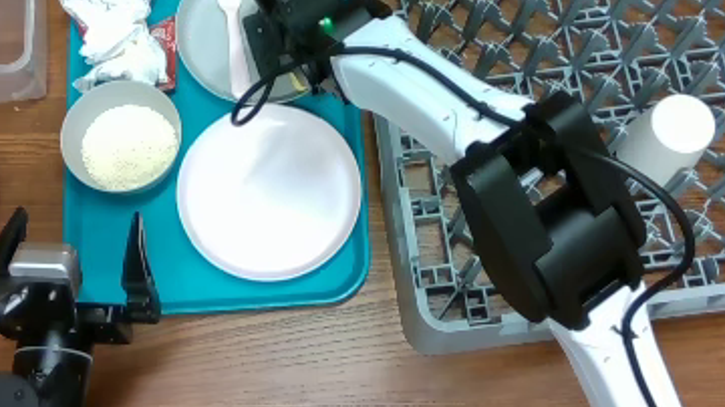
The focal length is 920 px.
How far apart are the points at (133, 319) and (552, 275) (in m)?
0.347
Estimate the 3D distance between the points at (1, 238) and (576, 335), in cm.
44.4
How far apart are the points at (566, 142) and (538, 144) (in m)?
0.031
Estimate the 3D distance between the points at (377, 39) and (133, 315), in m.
0.292
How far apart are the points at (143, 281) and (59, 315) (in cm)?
6.7
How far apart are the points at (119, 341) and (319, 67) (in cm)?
26.9
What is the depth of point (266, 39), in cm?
89.3
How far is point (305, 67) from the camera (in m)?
0.727
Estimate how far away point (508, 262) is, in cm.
57.4
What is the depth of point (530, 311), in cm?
59.2
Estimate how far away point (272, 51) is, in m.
0.896
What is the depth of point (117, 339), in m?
0.725
